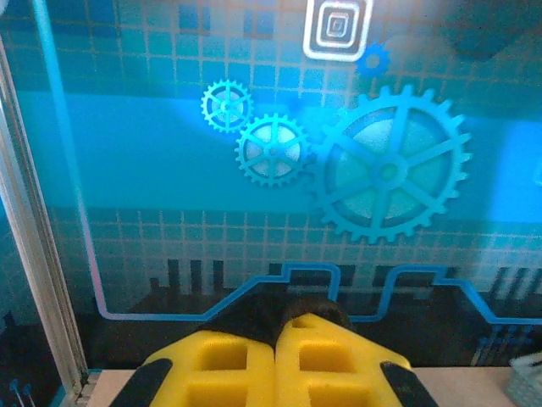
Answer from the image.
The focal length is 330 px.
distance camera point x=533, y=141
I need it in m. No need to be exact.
0.56 metres

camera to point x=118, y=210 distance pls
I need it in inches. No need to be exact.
23 inches

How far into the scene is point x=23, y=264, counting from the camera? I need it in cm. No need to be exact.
56 centimetres

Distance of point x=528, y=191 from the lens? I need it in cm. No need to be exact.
60 centimetres

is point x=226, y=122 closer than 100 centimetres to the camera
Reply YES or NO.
YES

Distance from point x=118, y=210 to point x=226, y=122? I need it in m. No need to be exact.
0.25 metres

